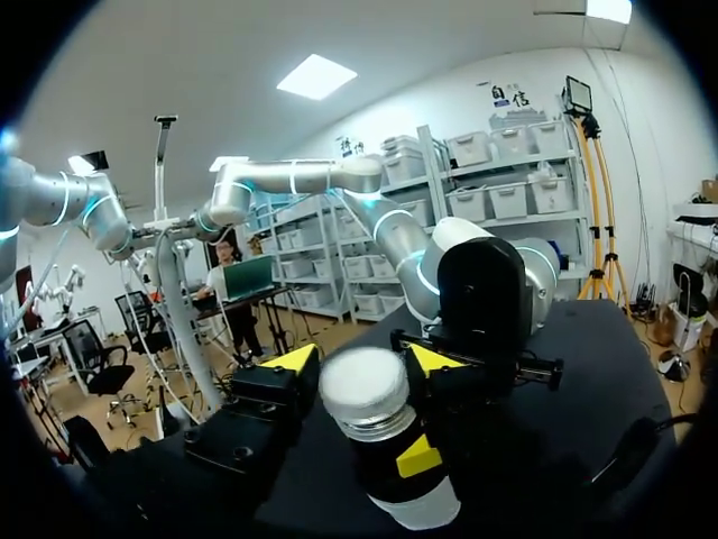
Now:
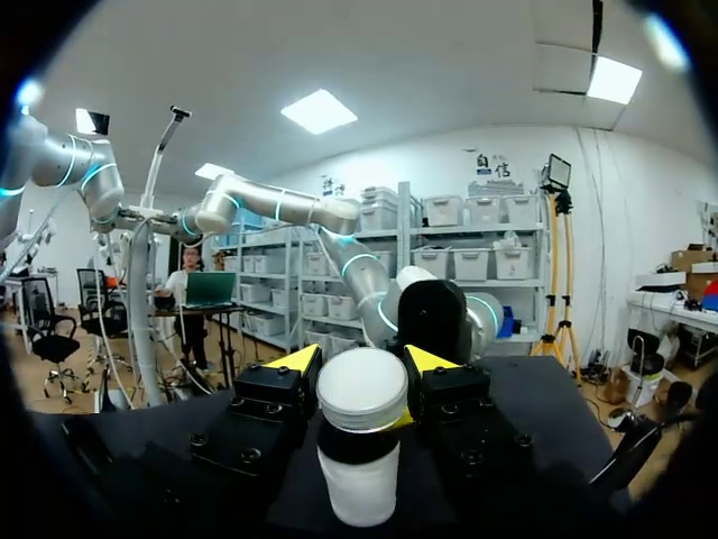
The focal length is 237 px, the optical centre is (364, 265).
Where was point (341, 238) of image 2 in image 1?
[367, 197]
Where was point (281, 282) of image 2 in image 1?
[320, 252]
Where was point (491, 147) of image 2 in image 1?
[504, 77]
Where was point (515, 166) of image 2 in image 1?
[533, 93]
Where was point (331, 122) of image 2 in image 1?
[333, 85]
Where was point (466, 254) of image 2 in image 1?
[501, 191]
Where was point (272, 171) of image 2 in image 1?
[286, 146]
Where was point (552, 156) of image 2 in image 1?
[569, 78]
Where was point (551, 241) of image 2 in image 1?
[586, 169]
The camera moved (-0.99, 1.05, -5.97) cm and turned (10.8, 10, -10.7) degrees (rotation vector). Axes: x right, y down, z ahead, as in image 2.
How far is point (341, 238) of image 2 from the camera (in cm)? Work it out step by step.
Same point in image 1: (367, 197)
Lens distortion: small
With the camera's turn undone = (367, 197) rotated by (-10.8, -10, 10.7) degrees = (334, 241)
Shift in x = 334 - 341 = -7 px, too small to triangulate
Depth by eye ≈ 65.8 cm
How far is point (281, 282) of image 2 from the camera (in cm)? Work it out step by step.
Same point in image 1: (320, 252)
Lens distortion: small
With the camera's turn undone = (320, 252) rotated by (-10.8, -10, 10.7) degrees = (274, 285)
Shift in x = 274 - 281 = -7 px, too small to triangulate
Depth by eye ≈ 299.2 cm
